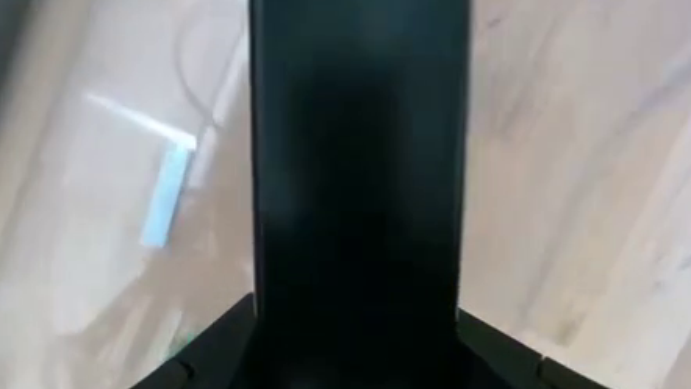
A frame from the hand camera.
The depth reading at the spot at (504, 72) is 21 cm.
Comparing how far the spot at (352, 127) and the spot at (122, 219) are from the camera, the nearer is the spot at (352, 127).
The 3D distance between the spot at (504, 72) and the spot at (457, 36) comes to 15 cm.
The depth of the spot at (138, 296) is 20 cm.
